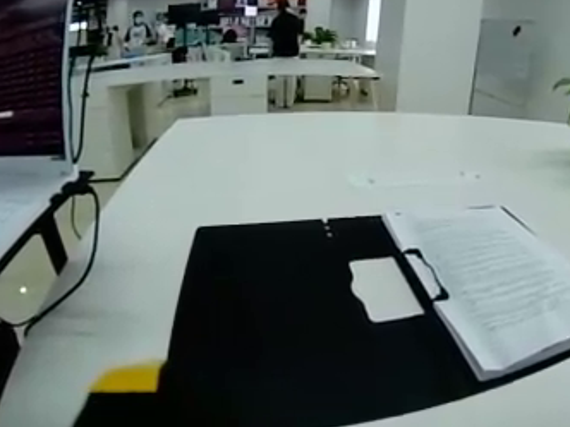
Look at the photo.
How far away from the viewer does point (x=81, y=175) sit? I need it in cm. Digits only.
36.8

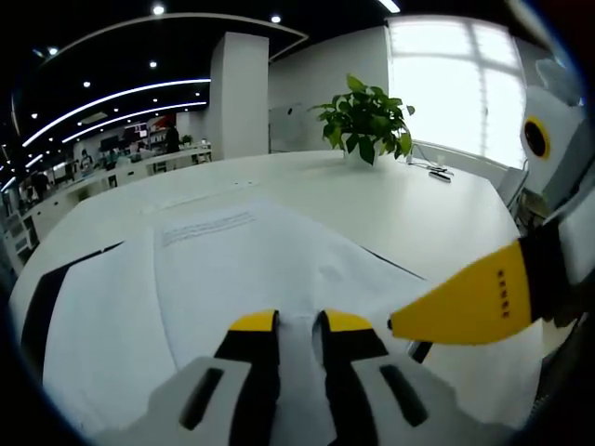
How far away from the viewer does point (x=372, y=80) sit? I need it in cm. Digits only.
191.1

